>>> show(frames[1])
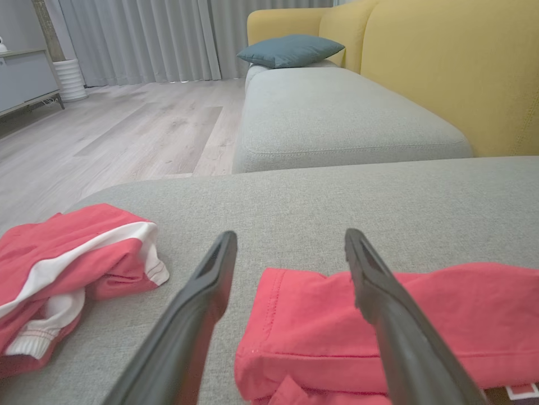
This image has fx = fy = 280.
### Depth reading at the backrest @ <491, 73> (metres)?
~0.58 meters

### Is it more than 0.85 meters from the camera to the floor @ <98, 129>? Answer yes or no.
Yes

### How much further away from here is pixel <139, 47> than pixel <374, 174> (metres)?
~2.96 meters

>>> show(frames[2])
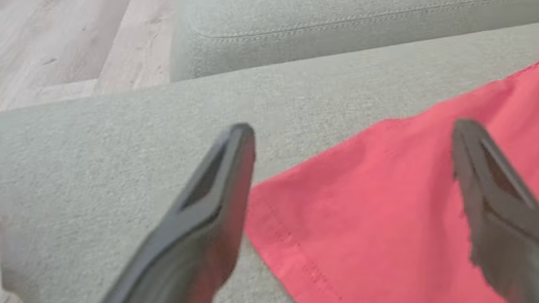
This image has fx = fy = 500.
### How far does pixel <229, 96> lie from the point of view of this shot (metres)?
~0.39 meters

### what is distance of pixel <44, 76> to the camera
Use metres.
~1.32 meters

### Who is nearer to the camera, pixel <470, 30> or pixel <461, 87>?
Pixel <461, 87>

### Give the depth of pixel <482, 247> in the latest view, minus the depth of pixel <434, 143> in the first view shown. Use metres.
-0.51 meters

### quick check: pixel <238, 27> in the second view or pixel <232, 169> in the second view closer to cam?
Pixel <232, 169> in the second view

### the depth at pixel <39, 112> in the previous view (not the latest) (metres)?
~2.55 meters

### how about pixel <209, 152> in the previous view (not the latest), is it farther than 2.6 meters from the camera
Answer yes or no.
No

